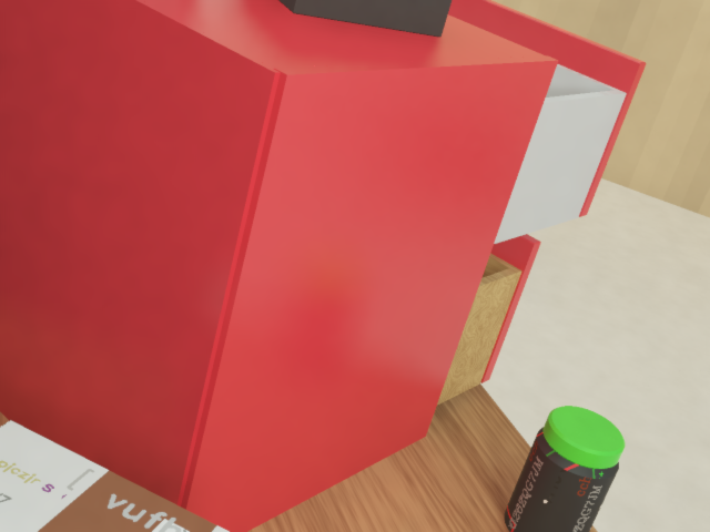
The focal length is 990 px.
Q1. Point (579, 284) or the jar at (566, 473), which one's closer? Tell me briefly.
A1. The jar at (566, 473).

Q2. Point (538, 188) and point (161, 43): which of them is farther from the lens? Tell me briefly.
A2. That would be point (538, 188).

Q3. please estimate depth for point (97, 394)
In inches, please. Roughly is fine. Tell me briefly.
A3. Roughly 24 inches from the viewpoint.

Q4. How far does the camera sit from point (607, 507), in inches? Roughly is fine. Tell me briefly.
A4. 73 inches or so.

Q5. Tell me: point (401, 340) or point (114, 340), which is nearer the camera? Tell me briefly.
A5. The nearer one is point (114, 340).

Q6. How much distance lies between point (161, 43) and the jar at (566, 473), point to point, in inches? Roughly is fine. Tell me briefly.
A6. Somewhere around 15 inches.

